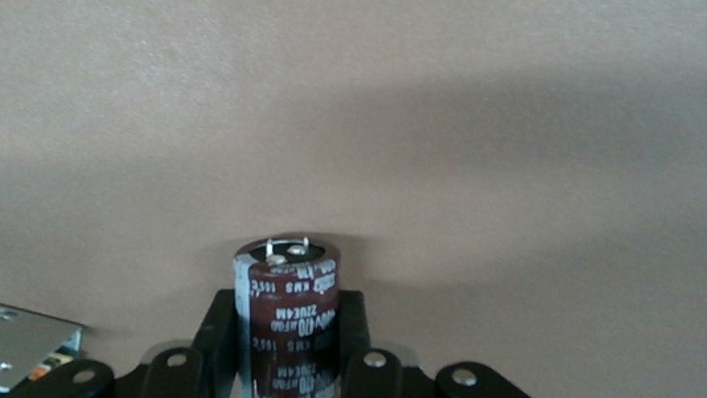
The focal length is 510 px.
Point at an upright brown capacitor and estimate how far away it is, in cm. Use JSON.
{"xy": [287, 331], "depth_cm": 13.4}
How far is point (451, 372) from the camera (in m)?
0.112
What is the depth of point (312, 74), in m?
0.162
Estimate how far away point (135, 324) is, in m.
0.177
